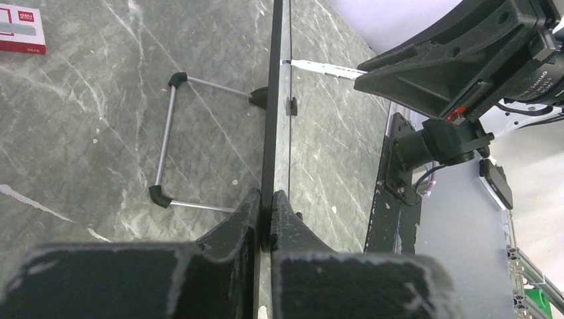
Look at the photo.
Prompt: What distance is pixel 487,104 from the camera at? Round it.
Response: About 22 centimetres.

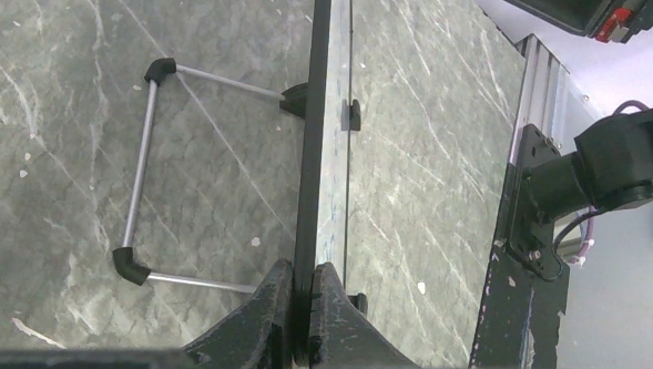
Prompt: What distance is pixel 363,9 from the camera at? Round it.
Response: About 50 centimetres.

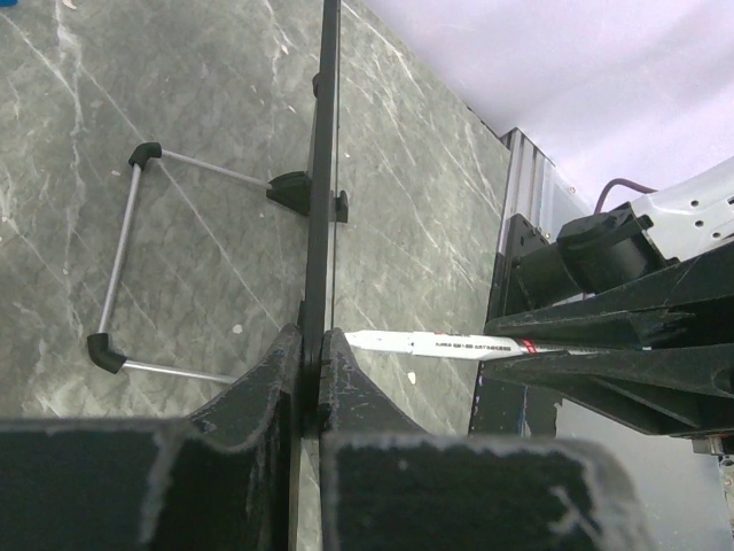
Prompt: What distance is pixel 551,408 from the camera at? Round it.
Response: About 52 centimetres.

